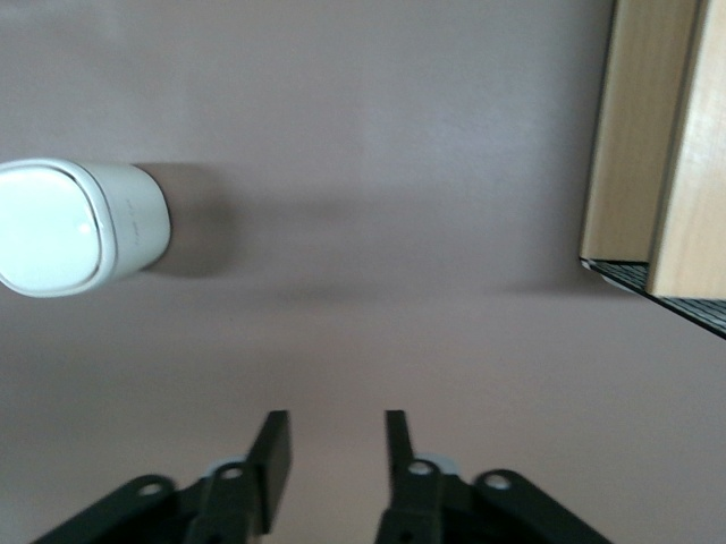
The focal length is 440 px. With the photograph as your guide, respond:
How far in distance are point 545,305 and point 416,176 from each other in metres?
0.22

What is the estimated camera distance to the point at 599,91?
18.45 inches

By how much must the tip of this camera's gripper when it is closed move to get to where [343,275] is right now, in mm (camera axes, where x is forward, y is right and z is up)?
(382, -21, 49)

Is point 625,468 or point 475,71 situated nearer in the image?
point 475,71

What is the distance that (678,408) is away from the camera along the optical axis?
1.779ft

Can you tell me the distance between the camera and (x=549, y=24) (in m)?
0.46

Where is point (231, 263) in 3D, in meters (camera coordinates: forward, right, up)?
(0.543, -0.169, 0.012)

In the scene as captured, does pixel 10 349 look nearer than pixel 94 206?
No

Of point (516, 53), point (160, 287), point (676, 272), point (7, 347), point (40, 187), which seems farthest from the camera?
point (7, 347)

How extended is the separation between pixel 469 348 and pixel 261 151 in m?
0.35

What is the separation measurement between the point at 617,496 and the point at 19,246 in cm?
75.7

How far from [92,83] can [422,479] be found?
59.3cm

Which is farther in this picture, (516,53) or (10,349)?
(10,349)

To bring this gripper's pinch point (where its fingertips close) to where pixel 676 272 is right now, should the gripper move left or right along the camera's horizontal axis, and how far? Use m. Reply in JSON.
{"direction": "right", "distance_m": 0.257}

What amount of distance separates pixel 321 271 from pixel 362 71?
0.767 feet

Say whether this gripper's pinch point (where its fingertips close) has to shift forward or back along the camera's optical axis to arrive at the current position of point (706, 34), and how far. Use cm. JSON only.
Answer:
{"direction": "forward", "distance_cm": 15.1}

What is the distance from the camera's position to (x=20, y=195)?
1.314 feet

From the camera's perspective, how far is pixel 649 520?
0.58m

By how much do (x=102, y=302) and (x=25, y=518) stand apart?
0.38 meters

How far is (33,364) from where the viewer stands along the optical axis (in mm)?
597

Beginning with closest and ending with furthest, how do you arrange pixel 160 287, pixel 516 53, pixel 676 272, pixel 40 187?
pixel 676 272
pixel 40 187
pixel 516 53
pixel 160 287

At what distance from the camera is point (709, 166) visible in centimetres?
32.7

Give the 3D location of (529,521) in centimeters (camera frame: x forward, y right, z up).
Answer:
(8.6, 3.2, -5.0)

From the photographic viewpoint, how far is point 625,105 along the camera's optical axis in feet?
1.47

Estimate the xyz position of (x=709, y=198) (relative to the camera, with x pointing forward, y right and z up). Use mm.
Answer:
(333, 263, 57)

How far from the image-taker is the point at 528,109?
0.48m

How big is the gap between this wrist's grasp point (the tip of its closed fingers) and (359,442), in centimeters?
46.5
